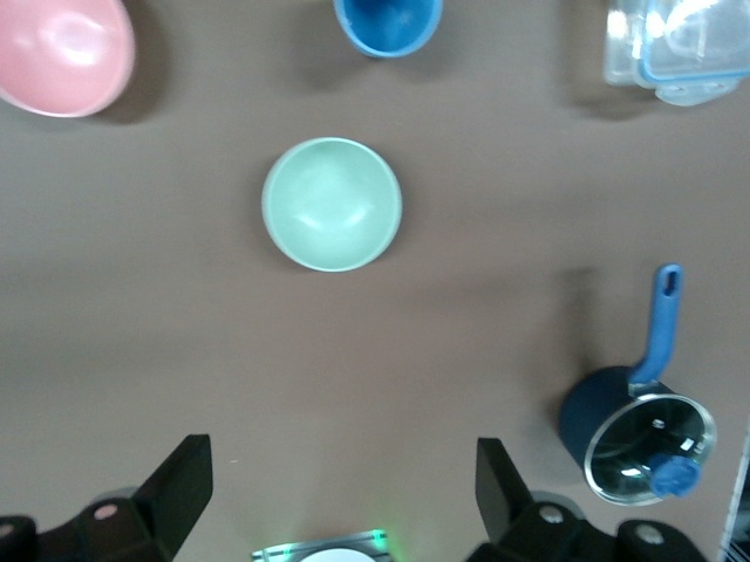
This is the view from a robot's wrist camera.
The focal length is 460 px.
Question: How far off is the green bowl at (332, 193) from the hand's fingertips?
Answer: 14.8 in in a straight line.

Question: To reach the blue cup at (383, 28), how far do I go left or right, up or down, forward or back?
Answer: Approximately 0.8 in to the right, 11.1 in up and 12.9 in forward.

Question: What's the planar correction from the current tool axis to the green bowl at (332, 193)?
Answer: To line the gripper up with the green bowl at (332, 193) in its own frame, it should move 1.4 in to the left and 4.7 in up.

